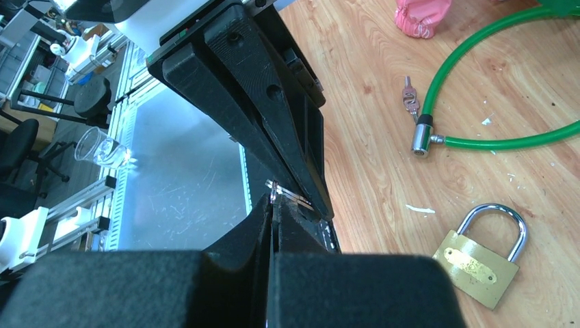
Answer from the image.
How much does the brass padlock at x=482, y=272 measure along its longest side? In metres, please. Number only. 0.098
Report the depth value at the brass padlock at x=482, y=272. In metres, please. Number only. 0.286
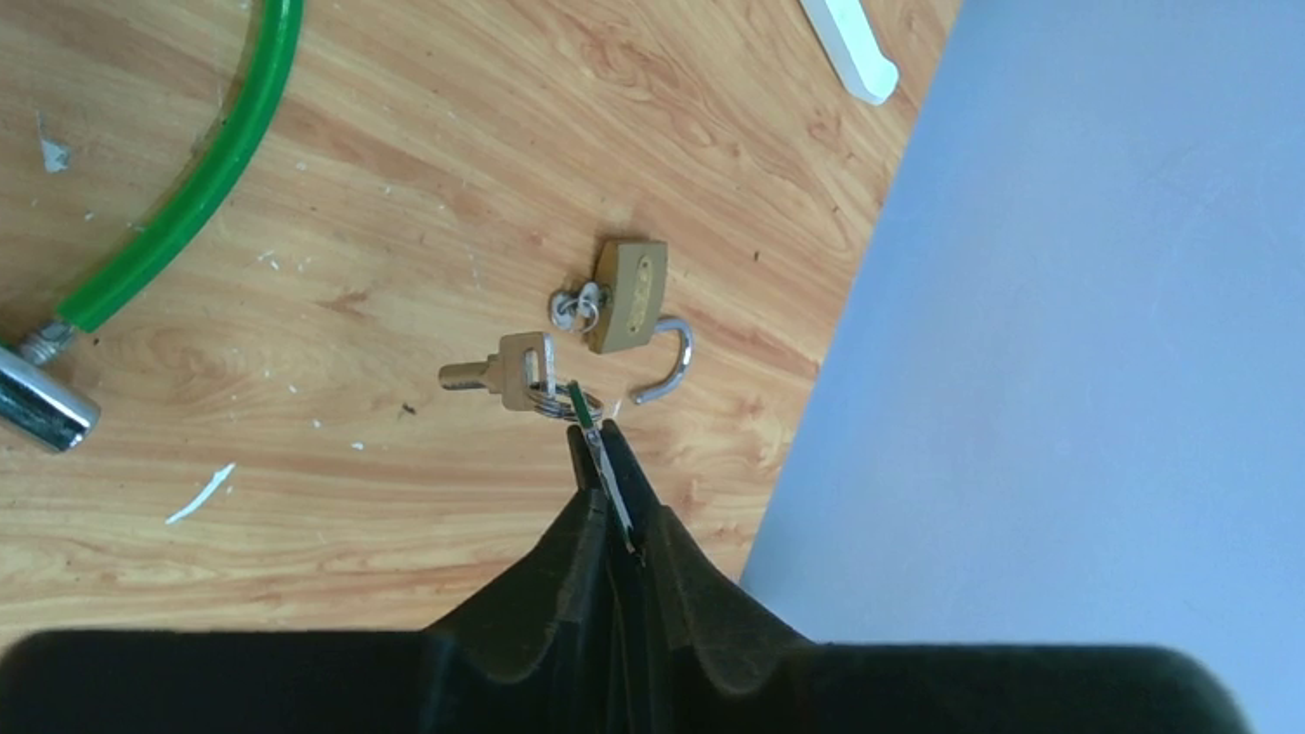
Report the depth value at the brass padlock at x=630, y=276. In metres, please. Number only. 0.438
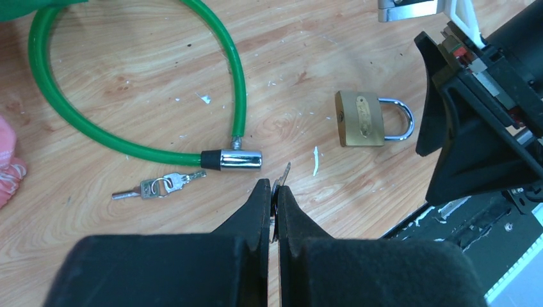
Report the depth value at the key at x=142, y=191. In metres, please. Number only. 0.255
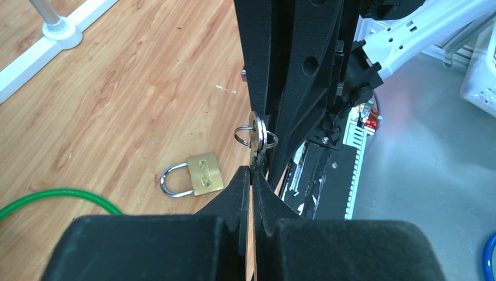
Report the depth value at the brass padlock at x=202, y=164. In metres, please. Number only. 0.427
